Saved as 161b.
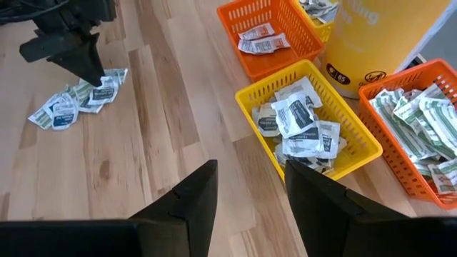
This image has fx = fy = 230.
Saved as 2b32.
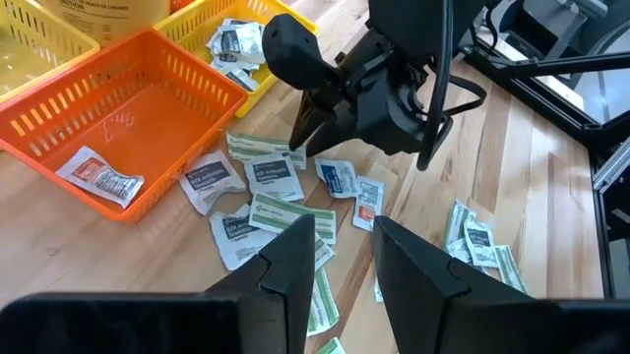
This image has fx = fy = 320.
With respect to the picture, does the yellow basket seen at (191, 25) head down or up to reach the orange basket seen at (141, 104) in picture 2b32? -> Down.
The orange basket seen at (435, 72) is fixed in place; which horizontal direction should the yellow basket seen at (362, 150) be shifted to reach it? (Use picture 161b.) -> Right.
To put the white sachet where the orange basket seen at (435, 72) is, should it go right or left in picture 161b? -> Right.
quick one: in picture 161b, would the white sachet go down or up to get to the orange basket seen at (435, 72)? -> Up.
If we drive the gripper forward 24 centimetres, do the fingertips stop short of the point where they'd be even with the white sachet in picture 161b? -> No.
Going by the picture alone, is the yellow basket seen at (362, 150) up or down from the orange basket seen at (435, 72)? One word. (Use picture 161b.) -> Down.
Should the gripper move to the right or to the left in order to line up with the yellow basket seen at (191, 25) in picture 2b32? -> Left.
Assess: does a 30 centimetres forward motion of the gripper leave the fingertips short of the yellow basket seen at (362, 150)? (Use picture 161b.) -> No.
